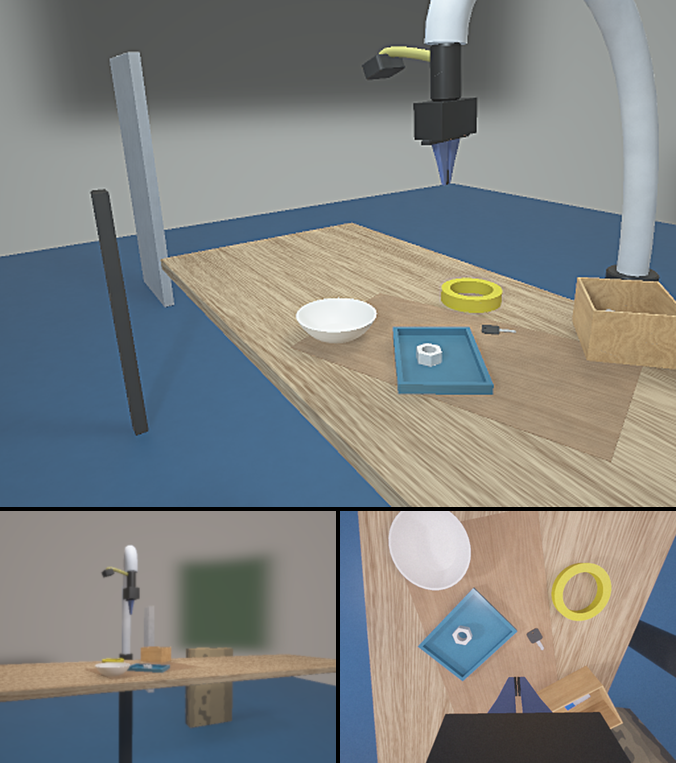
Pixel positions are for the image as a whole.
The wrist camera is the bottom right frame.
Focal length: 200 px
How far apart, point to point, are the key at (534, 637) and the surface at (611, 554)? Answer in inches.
The distance is about 8.2 inches.
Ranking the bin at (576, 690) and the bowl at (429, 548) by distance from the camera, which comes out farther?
The bin is further.
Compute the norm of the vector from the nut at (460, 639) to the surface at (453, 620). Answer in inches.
approx 1.5 inches
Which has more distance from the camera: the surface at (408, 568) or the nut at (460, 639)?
That would be the nut at (460, 639).
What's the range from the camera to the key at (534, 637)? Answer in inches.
16.4 inches or so.
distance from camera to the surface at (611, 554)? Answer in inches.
Its depth is about 14.5 inches.
